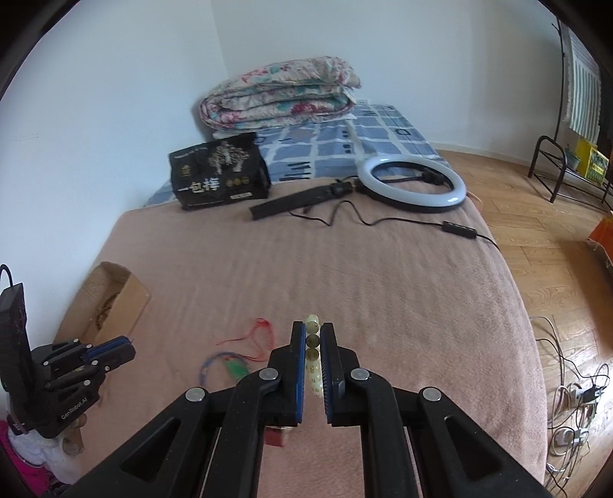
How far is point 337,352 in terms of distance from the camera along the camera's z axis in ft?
0.29

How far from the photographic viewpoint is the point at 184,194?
49.6cm

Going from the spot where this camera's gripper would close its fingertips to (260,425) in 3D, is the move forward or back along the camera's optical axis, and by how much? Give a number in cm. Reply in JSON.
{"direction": "back", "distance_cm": 7.7}

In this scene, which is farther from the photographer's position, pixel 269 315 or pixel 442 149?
pixel 442 149

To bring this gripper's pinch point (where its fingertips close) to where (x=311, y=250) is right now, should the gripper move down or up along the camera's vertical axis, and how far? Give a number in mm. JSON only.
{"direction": "up", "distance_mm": 62}

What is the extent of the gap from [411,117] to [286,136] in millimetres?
965

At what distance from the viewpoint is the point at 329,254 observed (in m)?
0.37

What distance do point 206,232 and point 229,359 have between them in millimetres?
288

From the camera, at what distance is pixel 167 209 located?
1.841 feet

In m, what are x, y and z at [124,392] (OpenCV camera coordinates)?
(-0.287, 0.196, 0.242)

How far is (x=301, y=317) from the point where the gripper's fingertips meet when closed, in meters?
0.18

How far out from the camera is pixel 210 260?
40.0 cm

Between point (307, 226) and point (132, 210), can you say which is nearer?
point (307, 226)

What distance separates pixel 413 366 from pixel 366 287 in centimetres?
12.6

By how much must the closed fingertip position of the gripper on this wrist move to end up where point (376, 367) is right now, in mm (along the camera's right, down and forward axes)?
(76, 78, 113)

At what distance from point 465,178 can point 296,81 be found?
1.04 meters

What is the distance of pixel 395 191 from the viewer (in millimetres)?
410

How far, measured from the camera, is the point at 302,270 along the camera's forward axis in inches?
13.99

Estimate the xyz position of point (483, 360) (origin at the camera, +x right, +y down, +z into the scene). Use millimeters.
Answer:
(216, 117, 215)

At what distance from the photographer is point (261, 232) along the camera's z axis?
42.9cm

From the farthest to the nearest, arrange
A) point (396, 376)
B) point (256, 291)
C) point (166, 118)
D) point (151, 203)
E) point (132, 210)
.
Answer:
point (166, 118) > point (151, 203) > point (132, 210) > point (256, 291) > point (396, 376)

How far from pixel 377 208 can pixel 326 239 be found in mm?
125

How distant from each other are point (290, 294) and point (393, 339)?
15.2 cm

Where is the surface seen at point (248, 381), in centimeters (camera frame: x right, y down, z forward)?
(-2.0, 3.8, 6.9)

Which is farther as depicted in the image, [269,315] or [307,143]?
[307,143]

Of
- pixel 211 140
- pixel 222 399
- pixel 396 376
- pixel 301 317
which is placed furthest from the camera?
pixel 211 140

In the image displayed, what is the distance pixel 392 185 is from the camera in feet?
1.53
